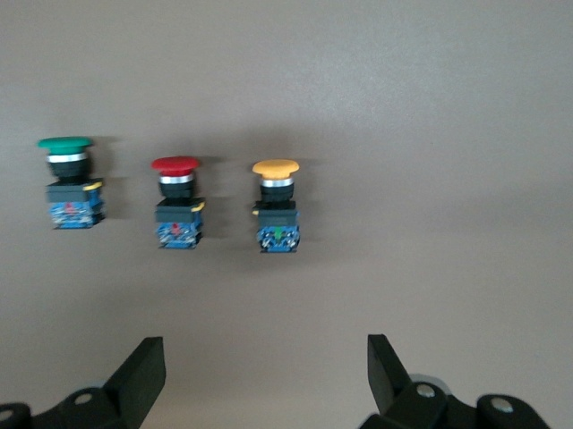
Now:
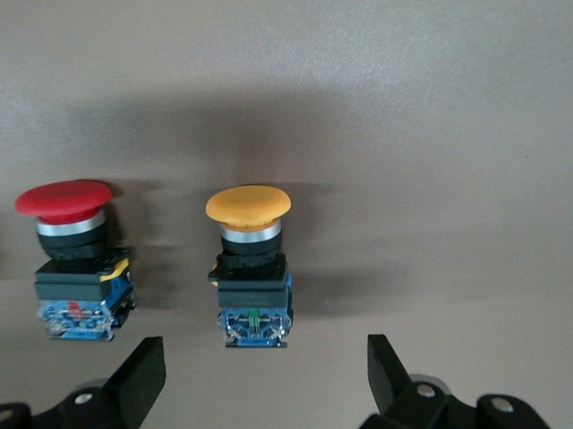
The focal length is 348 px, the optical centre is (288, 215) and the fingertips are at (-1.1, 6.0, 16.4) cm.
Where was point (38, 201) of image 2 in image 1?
[162, 164]
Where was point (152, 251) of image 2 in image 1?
[216, 200]
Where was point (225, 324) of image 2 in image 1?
[260, 238]
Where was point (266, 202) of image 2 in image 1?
[285, 165]
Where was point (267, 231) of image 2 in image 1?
[286, 181]
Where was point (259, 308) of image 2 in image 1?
[281, 227]
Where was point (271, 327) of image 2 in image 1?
[287, 239]
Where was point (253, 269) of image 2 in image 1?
[278, 203]
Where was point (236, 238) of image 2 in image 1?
[269, 184]
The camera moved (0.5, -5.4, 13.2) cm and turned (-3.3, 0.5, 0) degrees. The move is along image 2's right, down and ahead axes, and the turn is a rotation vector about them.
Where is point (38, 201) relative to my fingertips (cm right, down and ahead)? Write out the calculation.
In image 1: (162, 164)
Lens distortion: small
With the camera's turn undone = (162, 164) rotated by (3.3, -0.5, 0) degrees = (157, 143)
Parallax in x = 157 − 38 = 119 px
Pixels from centre = 157 − 288 = -131 px
Depth = (focal length × move right − pixels from centre × move ahead) ÷ parallax = (348 × 0.5 − (-131) × 13.2) ÷ 119 = (174 − (-1729.2)) ÷ 119 = 1903.2 ÷ 119 = 16.0 cm
Right of the camera = (x − centre x) × depth ÷ focal length = (38 − 288) × 16.0 ÷ 348 = -11.5 cm
Down from the camera = (y − centre y) × depth ÷ focal length = (201 − 215) × 16.0 ÷ 348 = -0.6 cm
From the fingertips = (right, down, depth) − fingertips = (-11.5, -0.6, 16.0) − (-1.1, 6.0, 16.4) = (-10.4, -6.6, -0.4) cm
If I closed now, would that point be between the fingertips? no
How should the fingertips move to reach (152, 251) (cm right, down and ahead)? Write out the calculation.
In image 1: (216, 200)
Lens distortion: small
With the camera's turn undone = (216, 200) rotated by (3.3, -0.5, 0) degrees = (213, 180)
Parallax in y = 180 − 251 = -71 px
Pixels from centre = 180 − 215 = -35 px
Depth = (focal length × move down − pixels from centre × move ahead) ÷ parallax = (348 × (-5.4) − (-35) × 13.2) ÷ (-71) = (-1879.2 − (-462)) ÷ (-71) = -1417.2 ÷ (-71) = 20.0 cm
Right of the camera = (x − centre x) × depth ÷ focal length = (152 − 288) × 20.0 ÷ 348 = -7.8 cm
Down from the camera = (y − centre y) × depth ÷ focal length = (251 − 215) × 20.0 ÷ 348 = 2.1 cm
From the fingertips = (right, down, depth) − fingertips = (-7.8, 2.1, 20.0) − (-1.1, 6.0, 16.4) = (-6.7, -3.9, 3.6) cm
If I closed now, would that point be between the fingertips? no
